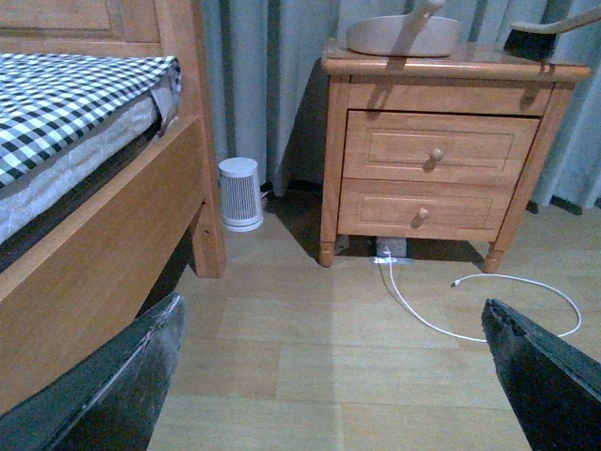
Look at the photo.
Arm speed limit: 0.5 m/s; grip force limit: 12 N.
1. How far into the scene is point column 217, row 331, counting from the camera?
77.2 cm
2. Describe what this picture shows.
A gripper's two dark fingers reach into view above a floor in a room with a wooden bed frame on the left, a wooden chest of drawers, a small white bin and blue-grey curtains.
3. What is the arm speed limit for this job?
The arm speed limit is 0.5 m/s.
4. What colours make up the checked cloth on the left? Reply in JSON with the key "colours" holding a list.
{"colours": ["black", "white"]}
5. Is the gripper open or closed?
It is open.
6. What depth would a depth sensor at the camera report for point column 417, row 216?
86.2 cm
